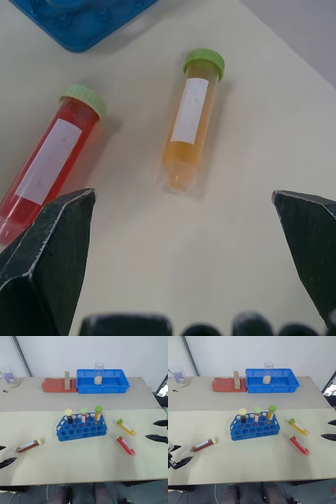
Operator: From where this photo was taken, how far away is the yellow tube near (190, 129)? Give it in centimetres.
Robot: Approximately 21.6 centimetres.
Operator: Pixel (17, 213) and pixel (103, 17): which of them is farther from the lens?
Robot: Pixel (103, 17).
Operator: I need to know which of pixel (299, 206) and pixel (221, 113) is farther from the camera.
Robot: Pixel (221, 113).
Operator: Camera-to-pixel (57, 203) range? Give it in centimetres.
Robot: Approximately 7.7 centimetres.
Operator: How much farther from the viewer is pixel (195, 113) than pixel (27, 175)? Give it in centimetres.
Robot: Approximately 3.7 centimetres.
